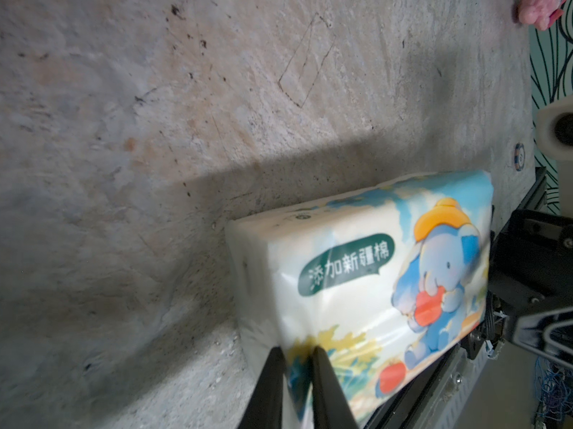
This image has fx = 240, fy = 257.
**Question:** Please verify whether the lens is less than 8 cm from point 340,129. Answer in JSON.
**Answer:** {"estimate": false}

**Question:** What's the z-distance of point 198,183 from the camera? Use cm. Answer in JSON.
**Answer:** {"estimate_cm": 11.4}

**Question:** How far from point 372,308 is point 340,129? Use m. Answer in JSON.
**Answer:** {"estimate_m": 0.109}

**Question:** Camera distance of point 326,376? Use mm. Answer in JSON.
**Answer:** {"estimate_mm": 75}

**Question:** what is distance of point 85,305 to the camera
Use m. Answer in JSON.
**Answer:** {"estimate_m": 0.094}

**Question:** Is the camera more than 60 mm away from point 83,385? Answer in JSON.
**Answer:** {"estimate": true}

